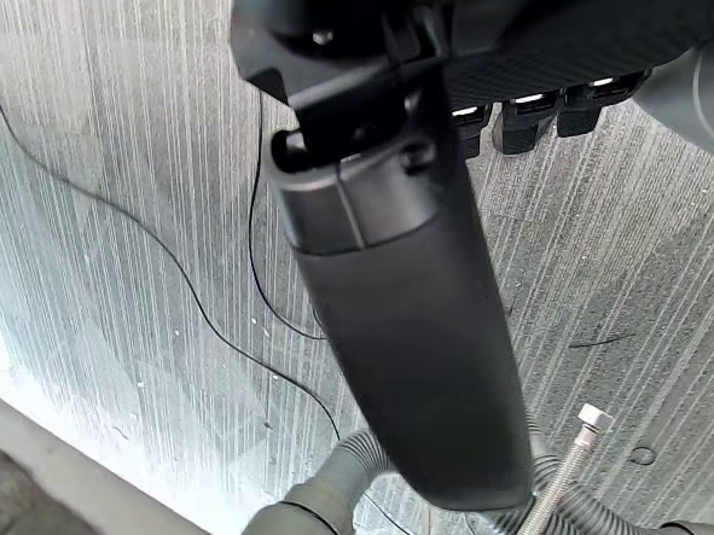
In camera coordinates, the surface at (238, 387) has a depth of 37.5 inches.
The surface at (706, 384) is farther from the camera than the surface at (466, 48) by 23.1 inches.
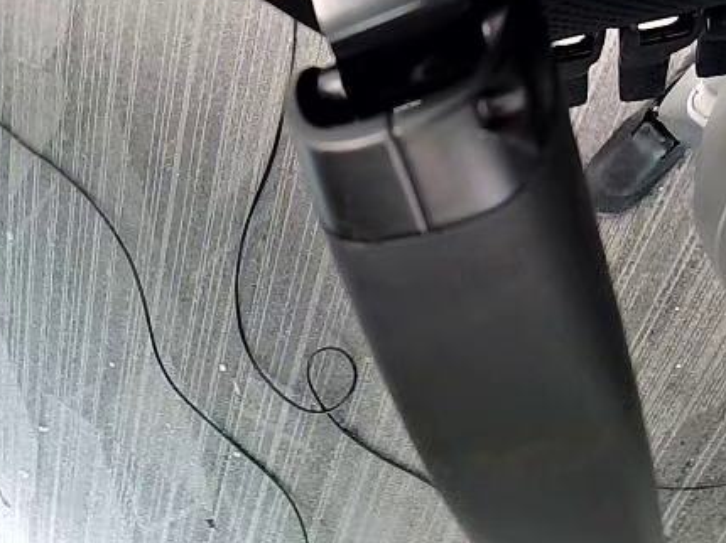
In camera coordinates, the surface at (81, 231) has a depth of 35.7 inches.
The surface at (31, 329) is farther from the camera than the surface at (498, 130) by 38.8 inches.
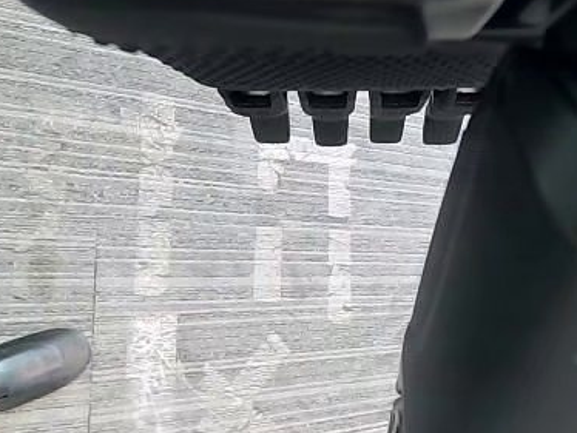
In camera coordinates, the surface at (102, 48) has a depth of 27.5 inches.
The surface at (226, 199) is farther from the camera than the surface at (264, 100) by 23.5 inches.
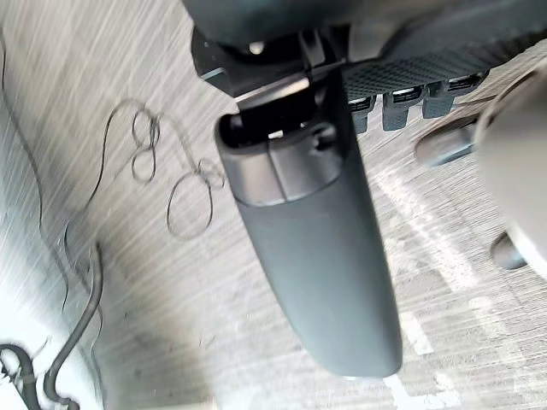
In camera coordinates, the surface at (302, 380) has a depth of 33.7 inches.
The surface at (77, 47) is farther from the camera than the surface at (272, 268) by 29.9 inches.
